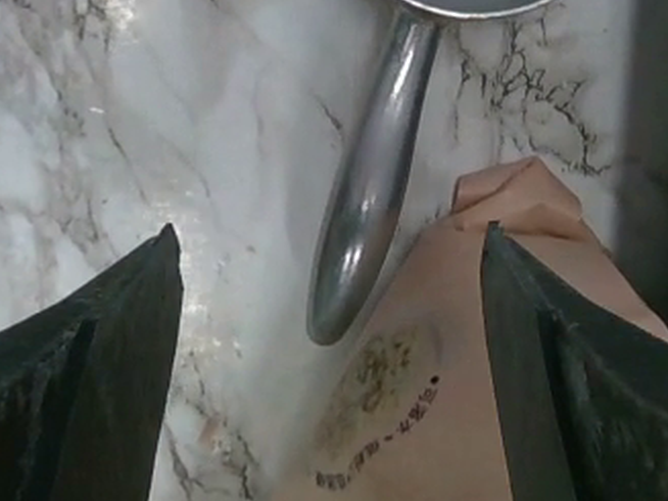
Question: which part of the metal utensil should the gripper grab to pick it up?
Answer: the smooth handle

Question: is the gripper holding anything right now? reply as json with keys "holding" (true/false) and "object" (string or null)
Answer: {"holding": false, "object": null}

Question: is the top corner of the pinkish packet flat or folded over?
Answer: folded over

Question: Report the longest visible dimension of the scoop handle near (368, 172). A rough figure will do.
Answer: 4 in

